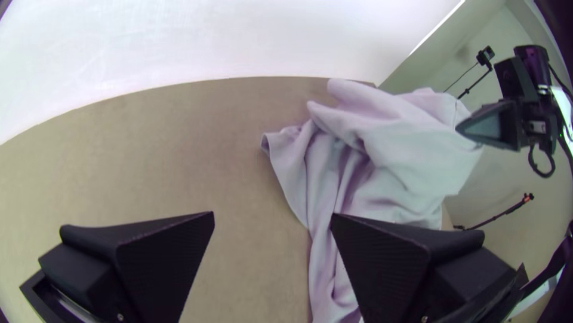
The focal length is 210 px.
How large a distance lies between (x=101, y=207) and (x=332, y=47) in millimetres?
455

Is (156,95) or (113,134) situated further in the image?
(156,95)

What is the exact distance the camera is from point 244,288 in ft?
0.504

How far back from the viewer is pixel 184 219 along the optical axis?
7.5cm

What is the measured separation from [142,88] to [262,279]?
9.74 inches

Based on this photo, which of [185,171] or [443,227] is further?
[443,227]

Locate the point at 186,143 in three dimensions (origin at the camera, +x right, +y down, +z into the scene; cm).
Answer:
(-8.6, -2.1, 19.2)

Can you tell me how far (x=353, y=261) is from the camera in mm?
79

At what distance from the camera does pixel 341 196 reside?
0.220 metres

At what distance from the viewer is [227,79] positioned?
0.257m

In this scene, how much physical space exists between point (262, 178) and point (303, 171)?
4.6 centimetres

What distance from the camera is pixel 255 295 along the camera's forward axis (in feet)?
0.506

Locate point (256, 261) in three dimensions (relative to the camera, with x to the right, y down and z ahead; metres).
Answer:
(-0.015, 0.087, 0.171)

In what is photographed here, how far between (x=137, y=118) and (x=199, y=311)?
192 millimetres

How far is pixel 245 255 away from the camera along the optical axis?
169 millimetres

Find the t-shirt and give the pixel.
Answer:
[387, 143]

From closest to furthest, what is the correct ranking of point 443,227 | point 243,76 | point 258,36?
point 258,36 < point 243,76 < point 443,227

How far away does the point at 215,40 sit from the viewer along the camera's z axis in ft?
0.752
